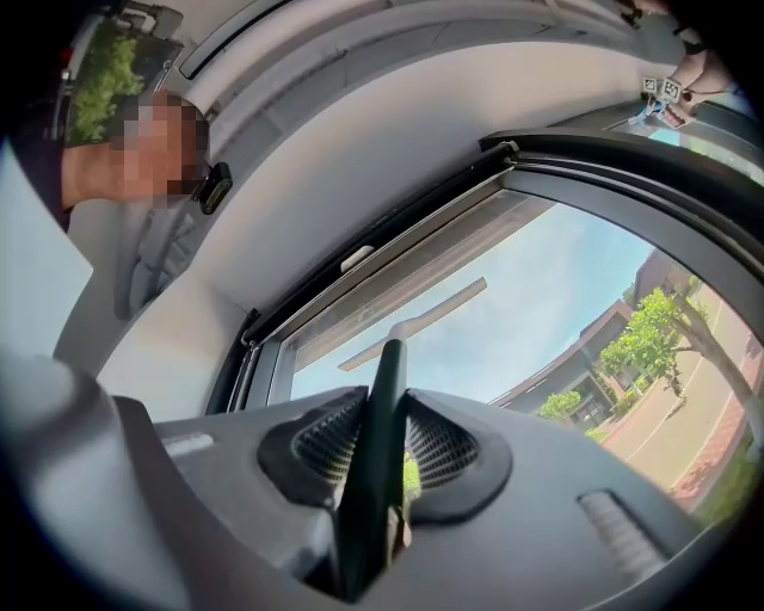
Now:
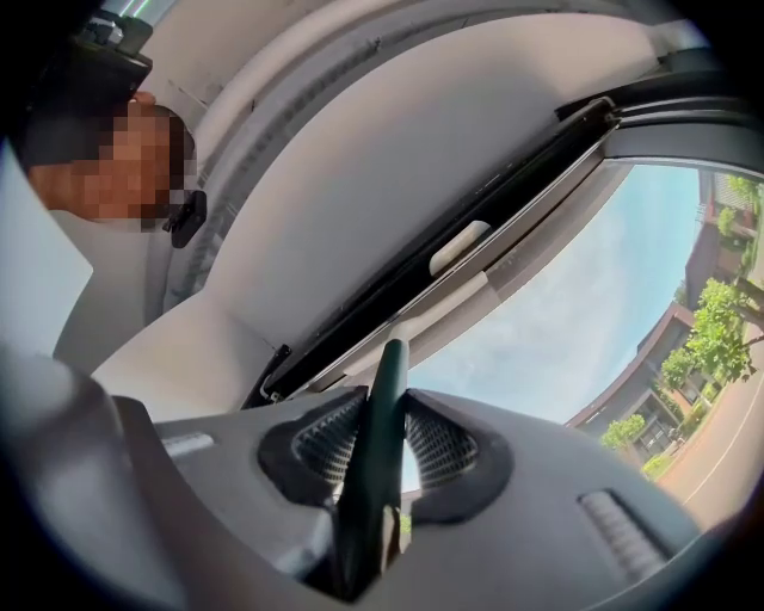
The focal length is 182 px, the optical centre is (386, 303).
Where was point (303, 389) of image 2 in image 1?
[271, 334]
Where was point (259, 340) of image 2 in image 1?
[233, 305]
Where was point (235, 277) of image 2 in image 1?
[217, 259]
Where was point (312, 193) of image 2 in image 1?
[276, 206]
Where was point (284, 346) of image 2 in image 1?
[254, 310]
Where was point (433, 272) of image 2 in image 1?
[341, 269]
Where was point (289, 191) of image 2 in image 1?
[260, 202]
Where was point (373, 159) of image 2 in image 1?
[318, 186]
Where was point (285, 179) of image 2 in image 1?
[258, 194]
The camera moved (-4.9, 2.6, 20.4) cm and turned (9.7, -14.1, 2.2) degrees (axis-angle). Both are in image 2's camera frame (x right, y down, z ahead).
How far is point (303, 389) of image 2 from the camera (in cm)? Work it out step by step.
Same point in image 1: (271, 334)
Lens distortion: too large to triangulate
Depth: about 28.0 cm
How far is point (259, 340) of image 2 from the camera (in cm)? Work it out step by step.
Same point in image 1: (233, 305)
Lens distortion: too large to triangulate
Depth: about 40.2 cm
